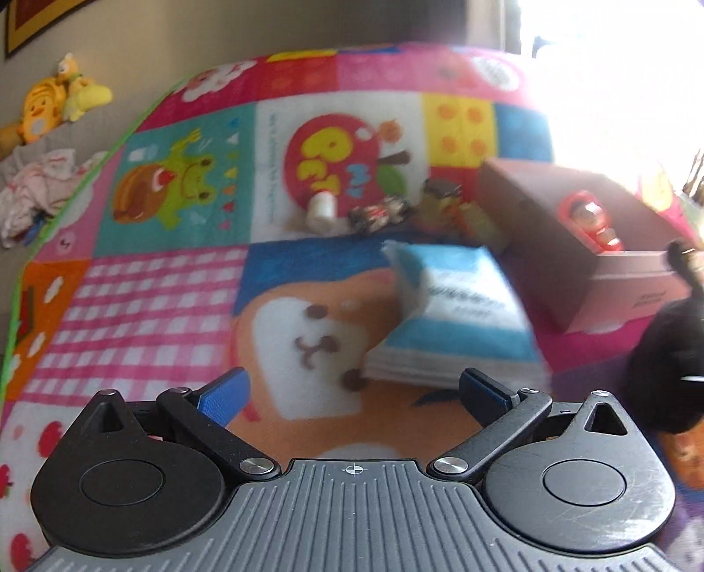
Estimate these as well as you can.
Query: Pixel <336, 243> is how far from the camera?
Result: 31.2 cm.
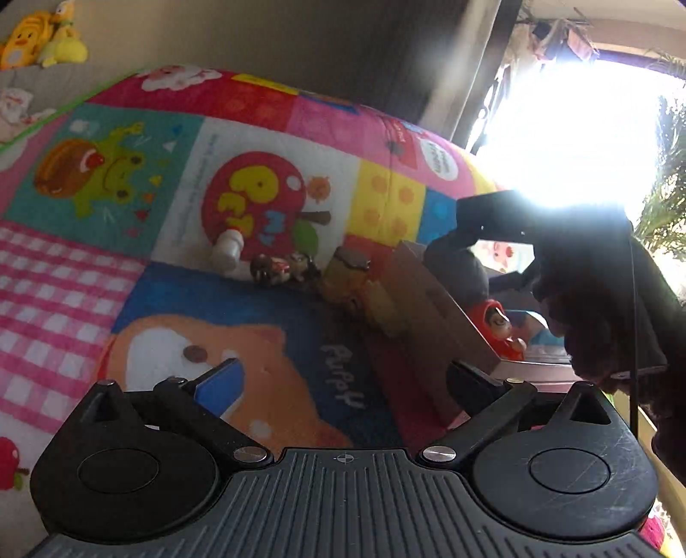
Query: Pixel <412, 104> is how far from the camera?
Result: 64.5 cm.
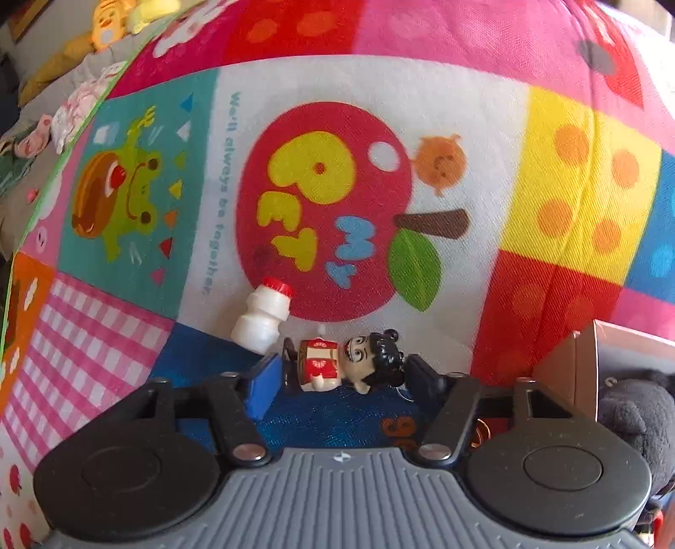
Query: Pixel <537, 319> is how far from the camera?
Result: 16.6 cm.
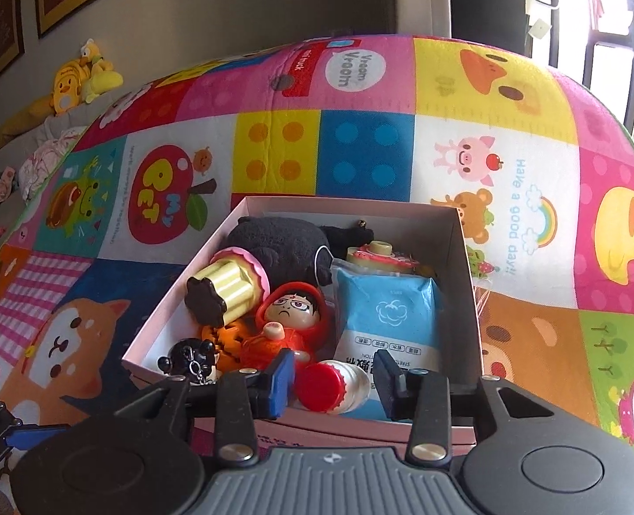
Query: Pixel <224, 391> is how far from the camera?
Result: 7.8 cm.
